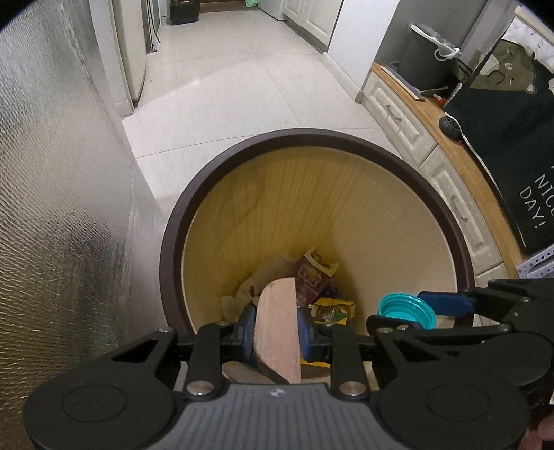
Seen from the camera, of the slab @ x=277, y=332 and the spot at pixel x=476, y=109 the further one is the spot at pixel x=476, y=109.
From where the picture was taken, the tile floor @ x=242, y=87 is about 41.1in away.
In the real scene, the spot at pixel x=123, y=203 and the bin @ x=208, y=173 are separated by 8.5in, point to point.
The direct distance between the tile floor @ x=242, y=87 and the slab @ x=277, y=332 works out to 49.2in.
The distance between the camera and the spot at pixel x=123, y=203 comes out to 12.6in.
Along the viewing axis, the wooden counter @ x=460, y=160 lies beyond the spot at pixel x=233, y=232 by 16.6in.
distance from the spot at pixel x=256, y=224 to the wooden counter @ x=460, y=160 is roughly 32.8in
